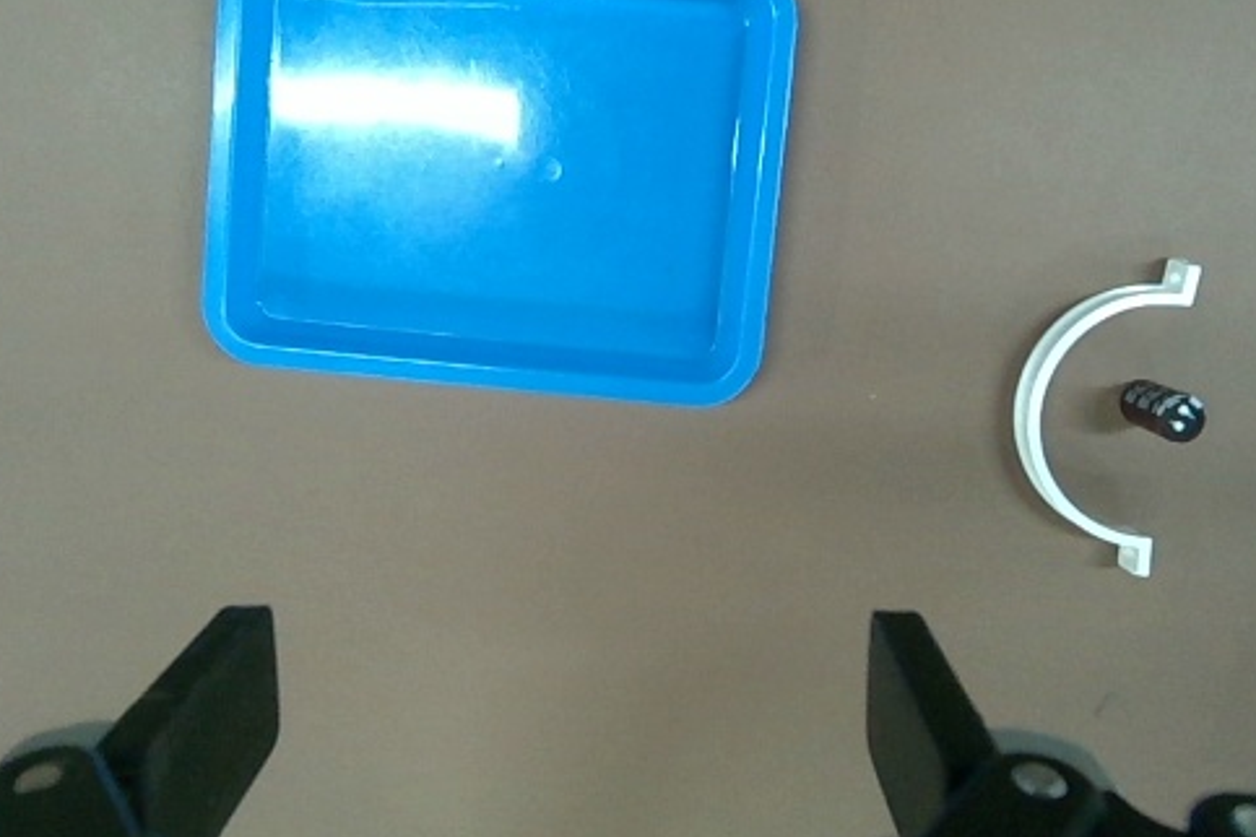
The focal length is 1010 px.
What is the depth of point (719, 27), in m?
0.607
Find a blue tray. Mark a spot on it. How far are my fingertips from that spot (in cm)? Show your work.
Where the fingertips would meet: at (571, 667), depth: about 16.4 cm
Blue tray: at (497, 146), depth: about 61.1 cm
Forward = object depth - fingertip depth = 61.1 - 16.4 = 44.7 cm
Right of the fingertips: about -7.3 cm
Down from the fingertips: about -14.7 cm
Distance = sqrt(forward^2 + right^2 + down^2) = sqrt(44.7^2 + (-7.3)^2 + (-14.7)^2) = 47.6 cm
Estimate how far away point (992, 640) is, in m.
0.652
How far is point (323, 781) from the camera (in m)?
0.652
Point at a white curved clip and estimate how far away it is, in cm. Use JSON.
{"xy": [1179, 287], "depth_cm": 60.7}
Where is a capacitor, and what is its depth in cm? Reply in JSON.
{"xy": [1155, 406], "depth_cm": 59.5}
